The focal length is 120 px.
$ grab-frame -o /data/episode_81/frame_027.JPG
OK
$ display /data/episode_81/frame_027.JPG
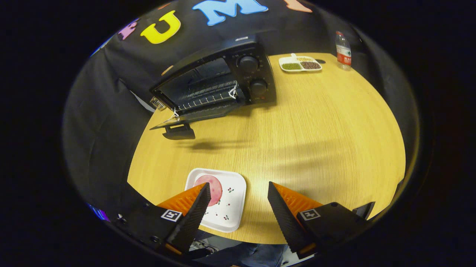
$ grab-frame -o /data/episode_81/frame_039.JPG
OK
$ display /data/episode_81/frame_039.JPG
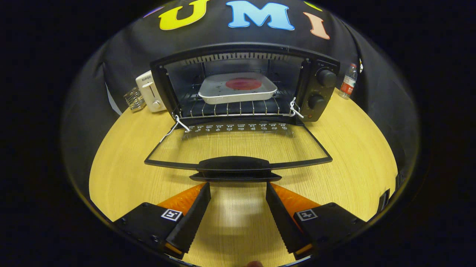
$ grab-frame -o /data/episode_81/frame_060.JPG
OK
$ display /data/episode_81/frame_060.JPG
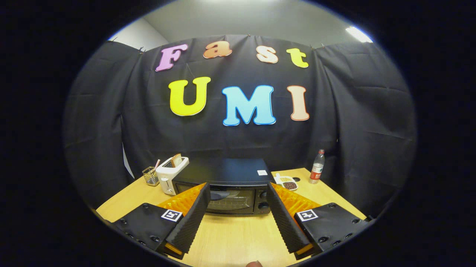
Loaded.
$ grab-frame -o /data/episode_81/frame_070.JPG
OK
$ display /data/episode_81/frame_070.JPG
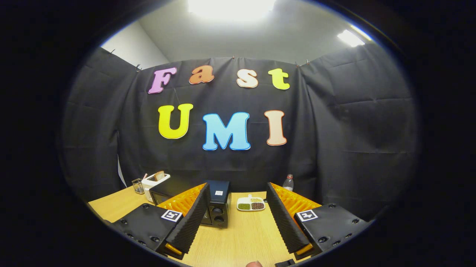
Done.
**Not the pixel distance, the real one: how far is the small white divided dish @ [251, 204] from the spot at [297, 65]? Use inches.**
Roughly 66.6 inches.

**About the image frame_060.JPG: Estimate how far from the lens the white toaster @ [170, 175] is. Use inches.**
Roughly 16.4 inches.

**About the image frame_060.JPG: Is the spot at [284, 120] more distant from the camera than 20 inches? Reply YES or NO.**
YES.

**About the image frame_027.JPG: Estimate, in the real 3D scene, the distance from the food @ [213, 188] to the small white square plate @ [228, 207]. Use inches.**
Roughly 2.4 inches.

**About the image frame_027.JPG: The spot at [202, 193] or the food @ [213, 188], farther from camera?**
The food @ [213, 188].

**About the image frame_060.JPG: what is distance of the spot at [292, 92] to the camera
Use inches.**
Roughly 32.8 inches.

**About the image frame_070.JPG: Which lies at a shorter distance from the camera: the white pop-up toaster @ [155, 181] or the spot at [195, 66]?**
The white pop-up toaster @ [155, 181].

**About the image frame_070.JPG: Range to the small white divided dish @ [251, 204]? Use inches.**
Roughly 22.0 inches.

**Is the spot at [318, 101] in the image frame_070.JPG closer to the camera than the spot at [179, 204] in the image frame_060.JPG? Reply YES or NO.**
NO.

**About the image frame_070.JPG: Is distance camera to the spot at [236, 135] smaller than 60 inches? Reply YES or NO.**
YES.

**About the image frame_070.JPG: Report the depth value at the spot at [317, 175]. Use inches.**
Roughly 33.6 inches.

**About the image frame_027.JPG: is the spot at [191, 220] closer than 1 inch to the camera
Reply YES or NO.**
NO.

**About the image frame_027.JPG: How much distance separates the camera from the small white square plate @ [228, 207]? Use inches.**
Roughly 8.3 inches.

